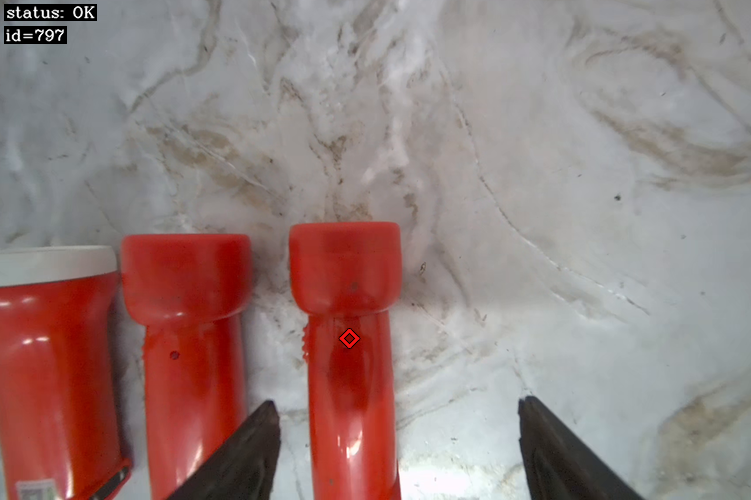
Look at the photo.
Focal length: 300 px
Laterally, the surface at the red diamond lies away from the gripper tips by 2 cm left.
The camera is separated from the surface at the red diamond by 11 cm.
